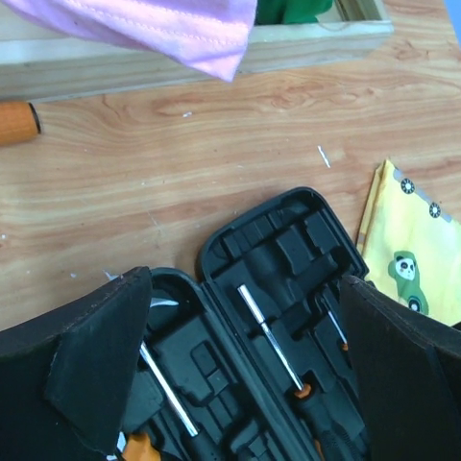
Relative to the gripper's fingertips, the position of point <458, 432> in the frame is lower.
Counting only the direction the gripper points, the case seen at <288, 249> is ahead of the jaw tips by 12 cm.
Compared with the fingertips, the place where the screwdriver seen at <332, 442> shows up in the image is lower.
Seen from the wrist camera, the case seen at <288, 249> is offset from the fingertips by 4 cm right.
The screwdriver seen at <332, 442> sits 30 cm from the camera.
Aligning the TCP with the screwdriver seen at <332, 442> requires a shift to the right.
